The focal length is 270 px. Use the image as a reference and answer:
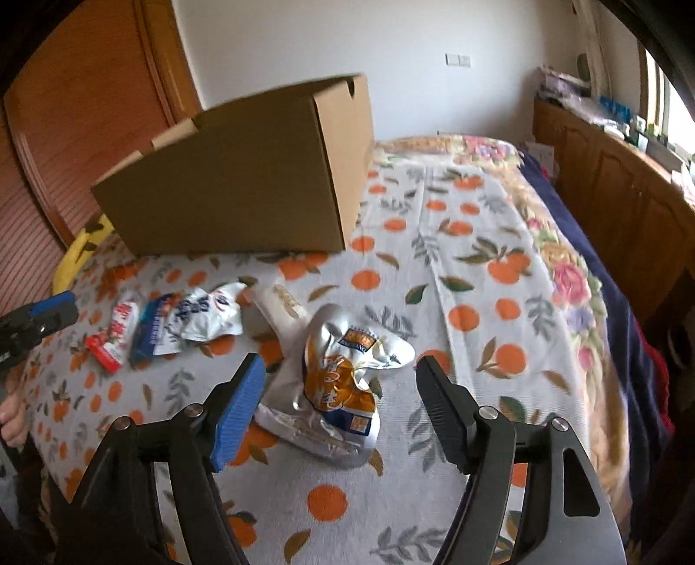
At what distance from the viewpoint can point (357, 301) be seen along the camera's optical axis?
0.18 meters

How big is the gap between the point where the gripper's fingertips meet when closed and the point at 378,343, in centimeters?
2.2

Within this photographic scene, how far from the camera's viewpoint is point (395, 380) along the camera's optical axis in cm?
13.8

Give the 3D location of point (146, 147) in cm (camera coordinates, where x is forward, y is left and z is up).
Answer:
(75.4, 78.3, 56.1)

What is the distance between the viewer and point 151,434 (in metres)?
0.06

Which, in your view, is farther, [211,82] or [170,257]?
[211,82]

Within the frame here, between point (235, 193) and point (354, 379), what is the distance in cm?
15.6

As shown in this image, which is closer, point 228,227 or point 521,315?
point 521,315

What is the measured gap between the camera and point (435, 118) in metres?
1.53

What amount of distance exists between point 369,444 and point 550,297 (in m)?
0.16

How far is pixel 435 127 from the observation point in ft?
5.18

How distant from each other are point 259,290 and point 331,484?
0.437ft

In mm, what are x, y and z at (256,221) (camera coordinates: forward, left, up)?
(203, 68, 53)

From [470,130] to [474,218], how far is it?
1869mm

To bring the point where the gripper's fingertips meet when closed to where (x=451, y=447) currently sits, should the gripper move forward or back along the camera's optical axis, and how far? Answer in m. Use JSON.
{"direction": "back", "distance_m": 0.061}

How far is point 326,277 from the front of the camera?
0.20m

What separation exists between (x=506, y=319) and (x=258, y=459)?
170mm

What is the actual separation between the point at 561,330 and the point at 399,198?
19.4 cm

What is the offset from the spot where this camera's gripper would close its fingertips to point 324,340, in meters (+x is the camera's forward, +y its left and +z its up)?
(0.018, 0.011, 0.007)

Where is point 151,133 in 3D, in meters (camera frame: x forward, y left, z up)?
(0.758, 0.781, 0.634)

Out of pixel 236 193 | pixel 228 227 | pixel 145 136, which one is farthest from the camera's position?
pixel 145 136

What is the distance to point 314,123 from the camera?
0.442 feet

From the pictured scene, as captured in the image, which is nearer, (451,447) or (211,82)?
(451,447)

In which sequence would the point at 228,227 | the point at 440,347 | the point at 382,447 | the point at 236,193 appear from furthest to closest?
1. the point at 228,227
2. the point at 236,193
3. the point at 440,347
4. the point at 382,447

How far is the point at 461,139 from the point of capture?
37.68 inches

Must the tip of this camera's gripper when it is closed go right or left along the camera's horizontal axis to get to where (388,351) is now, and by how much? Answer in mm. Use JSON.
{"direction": "right", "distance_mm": 24}

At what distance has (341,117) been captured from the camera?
17.5 centimetres
